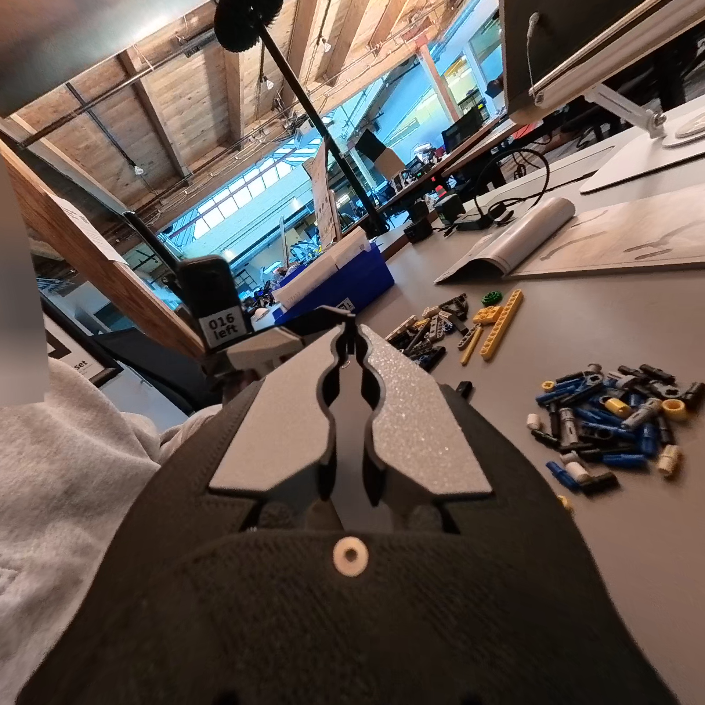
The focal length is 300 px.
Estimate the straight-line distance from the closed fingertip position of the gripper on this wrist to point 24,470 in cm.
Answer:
25.7

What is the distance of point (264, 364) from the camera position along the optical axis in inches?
7.26

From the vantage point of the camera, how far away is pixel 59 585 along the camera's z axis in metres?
0.174

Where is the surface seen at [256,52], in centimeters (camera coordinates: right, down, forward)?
(-134.9, -421.2, 415.6)

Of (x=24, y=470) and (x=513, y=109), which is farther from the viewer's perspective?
(x=513, y=109)

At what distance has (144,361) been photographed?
1.118 meters

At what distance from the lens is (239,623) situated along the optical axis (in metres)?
0.043

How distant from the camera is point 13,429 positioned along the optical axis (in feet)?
0.731

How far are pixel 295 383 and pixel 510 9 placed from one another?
23.72 inches

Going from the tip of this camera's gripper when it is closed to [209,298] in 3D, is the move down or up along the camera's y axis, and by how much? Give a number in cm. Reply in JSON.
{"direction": "up", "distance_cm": 3.5}

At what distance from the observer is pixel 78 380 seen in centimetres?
30.2

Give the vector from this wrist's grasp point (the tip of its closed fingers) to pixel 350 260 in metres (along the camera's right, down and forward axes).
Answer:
(-0.004, -0.180, 0.469)

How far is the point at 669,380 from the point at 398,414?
6.86 inches

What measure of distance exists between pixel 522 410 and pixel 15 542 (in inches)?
13.05

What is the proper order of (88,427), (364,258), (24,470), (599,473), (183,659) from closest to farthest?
(183,659) → (599,473) → (24,470) → (88,427) → (364,258)

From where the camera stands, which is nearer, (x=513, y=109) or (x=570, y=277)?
(x=570, y=277)

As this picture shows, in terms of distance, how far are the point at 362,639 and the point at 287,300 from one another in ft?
1.988

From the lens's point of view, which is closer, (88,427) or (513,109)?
(88,427)

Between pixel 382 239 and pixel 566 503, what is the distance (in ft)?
4.040

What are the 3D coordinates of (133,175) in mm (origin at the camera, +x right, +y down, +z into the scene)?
(-3474, -2809, 4699)

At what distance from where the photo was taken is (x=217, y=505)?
0.061 m

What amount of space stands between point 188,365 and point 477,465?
149.4 cm

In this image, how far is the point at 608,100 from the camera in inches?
14.93

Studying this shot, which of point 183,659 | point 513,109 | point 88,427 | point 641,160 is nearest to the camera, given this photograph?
point 183,659

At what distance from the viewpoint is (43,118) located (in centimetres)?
294.0

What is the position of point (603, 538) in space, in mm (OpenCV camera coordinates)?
(109, 81, 128)

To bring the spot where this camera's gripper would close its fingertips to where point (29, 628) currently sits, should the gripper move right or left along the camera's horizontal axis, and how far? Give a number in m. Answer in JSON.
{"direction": "left", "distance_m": 0.165}
